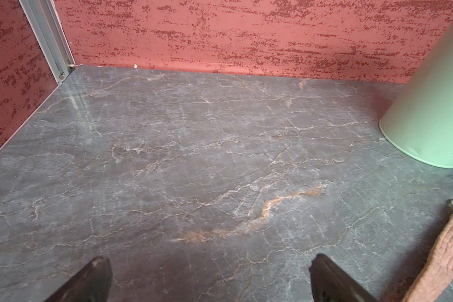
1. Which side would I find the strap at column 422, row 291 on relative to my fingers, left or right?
right
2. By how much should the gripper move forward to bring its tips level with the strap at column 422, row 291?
0.035 metres
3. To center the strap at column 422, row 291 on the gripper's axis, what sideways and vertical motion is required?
right: 0.167 metres, down: 0.080 metres
